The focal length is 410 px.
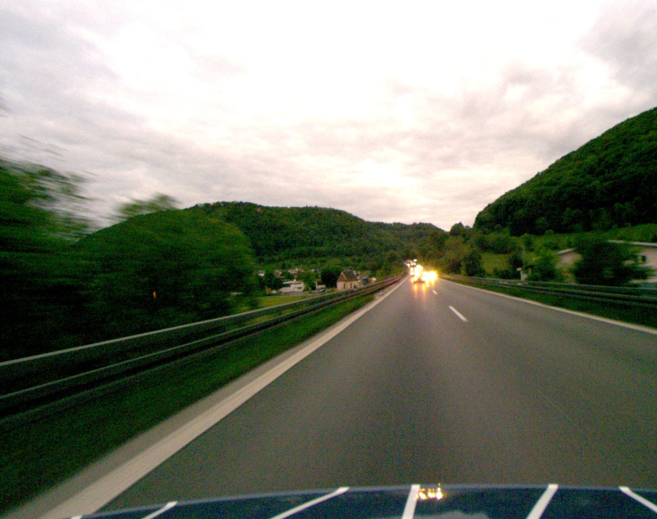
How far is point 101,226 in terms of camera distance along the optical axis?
75.2 ft

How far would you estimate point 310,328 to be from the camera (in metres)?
12.4

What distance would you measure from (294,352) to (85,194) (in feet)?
59.2

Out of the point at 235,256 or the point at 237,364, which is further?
the point at 235,256

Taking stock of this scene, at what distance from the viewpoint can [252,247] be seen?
2552cm

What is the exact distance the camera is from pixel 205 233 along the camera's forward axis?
25186 mm

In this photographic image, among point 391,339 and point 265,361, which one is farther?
point 391,339

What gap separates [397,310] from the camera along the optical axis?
61.3 ft

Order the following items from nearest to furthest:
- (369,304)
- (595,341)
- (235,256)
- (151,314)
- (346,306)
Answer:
(595,341)
(346,306)
(151,314)
(235,256)
(369,304)

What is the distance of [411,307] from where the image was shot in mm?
19903

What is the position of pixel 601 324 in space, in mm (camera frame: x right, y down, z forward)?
(8401, 1975, 10994)

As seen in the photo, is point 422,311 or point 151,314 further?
point 151,314

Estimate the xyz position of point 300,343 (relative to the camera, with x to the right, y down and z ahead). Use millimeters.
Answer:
(-627, 2156, 10643)

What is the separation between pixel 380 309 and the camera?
20385 millimetres

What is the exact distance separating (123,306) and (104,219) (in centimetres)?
434

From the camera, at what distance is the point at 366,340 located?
35.4 ft

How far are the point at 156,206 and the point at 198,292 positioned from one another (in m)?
5.51

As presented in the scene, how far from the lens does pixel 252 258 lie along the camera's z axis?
81.9 feet

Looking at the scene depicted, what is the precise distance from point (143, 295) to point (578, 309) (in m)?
22.0

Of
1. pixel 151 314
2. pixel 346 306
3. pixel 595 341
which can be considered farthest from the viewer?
pixel 151 314

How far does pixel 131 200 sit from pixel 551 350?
2193 cm

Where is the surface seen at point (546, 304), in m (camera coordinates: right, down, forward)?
(10.07, 2.09, 17.05)

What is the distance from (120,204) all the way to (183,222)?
3.12m
